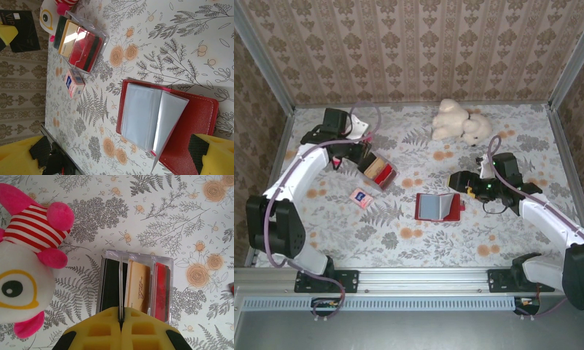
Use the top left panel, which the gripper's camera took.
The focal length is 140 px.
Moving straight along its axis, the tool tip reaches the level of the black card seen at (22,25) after 25.1 centimetres.
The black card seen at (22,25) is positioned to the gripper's left.
